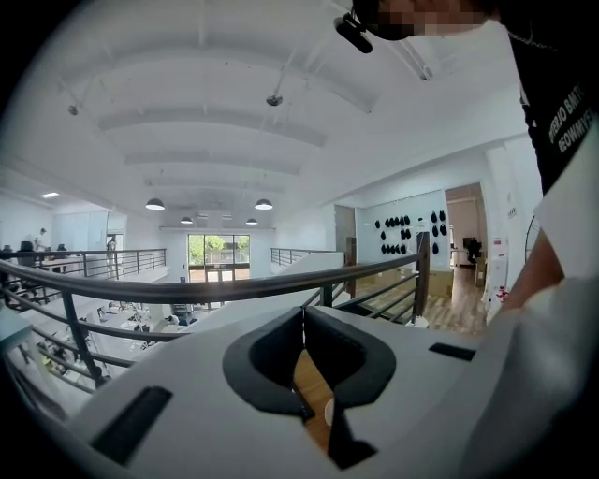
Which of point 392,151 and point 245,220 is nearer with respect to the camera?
point 392,151

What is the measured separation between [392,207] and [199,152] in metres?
5.634

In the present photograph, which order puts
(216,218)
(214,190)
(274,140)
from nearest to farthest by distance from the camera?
1. (274,140)
2. (214,190)
3. (216,218)

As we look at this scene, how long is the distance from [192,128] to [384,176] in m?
4.025

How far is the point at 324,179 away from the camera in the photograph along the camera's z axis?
11.150 feet

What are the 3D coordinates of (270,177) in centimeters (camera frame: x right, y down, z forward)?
(-104.8, -217.3, 469.9)

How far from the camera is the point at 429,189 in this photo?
8.241 feet

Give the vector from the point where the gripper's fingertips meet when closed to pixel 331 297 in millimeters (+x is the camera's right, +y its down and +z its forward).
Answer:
(163, 268, 621)

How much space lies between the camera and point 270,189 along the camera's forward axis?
5.270m

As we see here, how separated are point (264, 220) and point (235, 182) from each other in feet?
7.392

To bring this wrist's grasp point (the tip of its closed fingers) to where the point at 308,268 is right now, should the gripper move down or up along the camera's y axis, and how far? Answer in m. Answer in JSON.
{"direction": "down", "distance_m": 0.447}

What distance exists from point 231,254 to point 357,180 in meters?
5.877

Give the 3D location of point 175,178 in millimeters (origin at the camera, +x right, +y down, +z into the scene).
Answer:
(-4310, -2087, 3696)

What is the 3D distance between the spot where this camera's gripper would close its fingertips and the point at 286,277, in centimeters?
54.9

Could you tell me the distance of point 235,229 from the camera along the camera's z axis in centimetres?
597.8

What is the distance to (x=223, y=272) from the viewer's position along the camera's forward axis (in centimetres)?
595.7

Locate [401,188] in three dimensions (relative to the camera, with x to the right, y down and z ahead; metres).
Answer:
(2.592, -1.286, 3.049)

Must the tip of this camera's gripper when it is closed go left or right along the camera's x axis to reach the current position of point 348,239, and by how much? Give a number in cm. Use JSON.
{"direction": "right", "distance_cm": 93.8}

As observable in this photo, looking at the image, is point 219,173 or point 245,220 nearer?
point 219,173

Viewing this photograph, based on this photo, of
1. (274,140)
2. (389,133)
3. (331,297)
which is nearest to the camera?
(331,297)

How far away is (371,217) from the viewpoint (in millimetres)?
4231

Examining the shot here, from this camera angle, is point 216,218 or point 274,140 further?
point 216,218

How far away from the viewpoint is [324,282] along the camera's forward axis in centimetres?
70.2

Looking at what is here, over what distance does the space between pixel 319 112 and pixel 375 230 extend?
3524 millimetres

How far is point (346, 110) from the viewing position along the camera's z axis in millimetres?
2118

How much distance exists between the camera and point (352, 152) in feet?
8.253

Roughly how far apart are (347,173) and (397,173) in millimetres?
1071
